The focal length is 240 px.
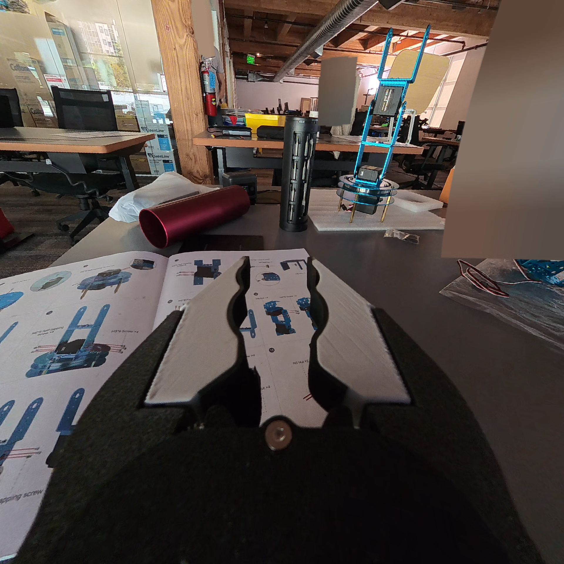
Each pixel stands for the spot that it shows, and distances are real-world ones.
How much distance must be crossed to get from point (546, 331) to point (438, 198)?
0.556 meters

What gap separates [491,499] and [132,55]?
4.631 meters

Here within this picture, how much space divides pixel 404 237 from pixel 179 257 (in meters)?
0.395

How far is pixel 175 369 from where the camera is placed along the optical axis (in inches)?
2.74

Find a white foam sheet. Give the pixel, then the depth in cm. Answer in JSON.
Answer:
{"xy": [335, 220], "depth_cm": 49.8}

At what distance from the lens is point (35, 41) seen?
2835mm

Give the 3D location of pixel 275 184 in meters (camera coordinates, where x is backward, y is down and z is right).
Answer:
(-2.305, -0.951, -0.062)

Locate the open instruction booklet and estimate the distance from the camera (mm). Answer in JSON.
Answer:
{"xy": [91, 320], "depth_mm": 225}

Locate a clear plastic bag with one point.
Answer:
(503,305)

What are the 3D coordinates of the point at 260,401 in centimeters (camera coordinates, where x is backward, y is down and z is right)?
(-18.1, 9.1, -1.6)

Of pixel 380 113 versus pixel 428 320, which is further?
pixel 380 113

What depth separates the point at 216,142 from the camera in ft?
3.739

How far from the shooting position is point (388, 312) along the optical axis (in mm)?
280

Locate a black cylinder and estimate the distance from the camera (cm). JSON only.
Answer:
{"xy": [297, 174], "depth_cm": 39.6}

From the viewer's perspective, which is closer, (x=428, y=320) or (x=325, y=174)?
(x=428, y=320)

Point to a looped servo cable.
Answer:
[479,280]

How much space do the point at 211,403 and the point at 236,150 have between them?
1.375 meters

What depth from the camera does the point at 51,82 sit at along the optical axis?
3.032 meters

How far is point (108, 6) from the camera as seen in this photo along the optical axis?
2.794 meters

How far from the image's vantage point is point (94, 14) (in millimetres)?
2813

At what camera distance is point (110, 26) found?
9.450ft

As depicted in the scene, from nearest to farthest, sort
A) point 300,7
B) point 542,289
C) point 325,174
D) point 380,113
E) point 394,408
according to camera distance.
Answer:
1. point 394,408
2. point 542,289
3. point 380,113
4. point 325,174
5. point 300,7

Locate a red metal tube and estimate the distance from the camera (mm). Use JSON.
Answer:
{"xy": [195, 213], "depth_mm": 376}
